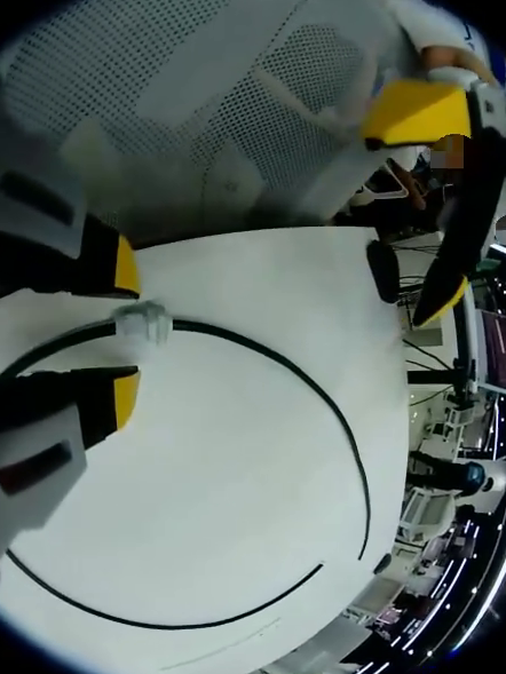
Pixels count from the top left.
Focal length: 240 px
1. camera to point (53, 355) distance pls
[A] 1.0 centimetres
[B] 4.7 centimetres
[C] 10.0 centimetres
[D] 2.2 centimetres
C
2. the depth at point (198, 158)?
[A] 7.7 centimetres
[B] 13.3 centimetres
B
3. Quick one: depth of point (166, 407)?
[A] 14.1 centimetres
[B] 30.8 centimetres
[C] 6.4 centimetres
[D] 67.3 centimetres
A
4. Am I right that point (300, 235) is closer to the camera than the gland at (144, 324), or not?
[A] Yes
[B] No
B
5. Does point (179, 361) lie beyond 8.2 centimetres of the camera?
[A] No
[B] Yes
B
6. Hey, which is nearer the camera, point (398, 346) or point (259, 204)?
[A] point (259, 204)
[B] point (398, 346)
A
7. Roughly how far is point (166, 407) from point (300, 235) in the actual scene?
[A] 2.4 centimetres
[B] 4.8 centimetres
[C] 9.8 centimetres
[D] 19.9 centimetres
D
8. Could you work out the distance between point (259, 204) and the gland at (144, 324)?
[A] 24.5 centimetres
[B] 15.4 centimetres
B
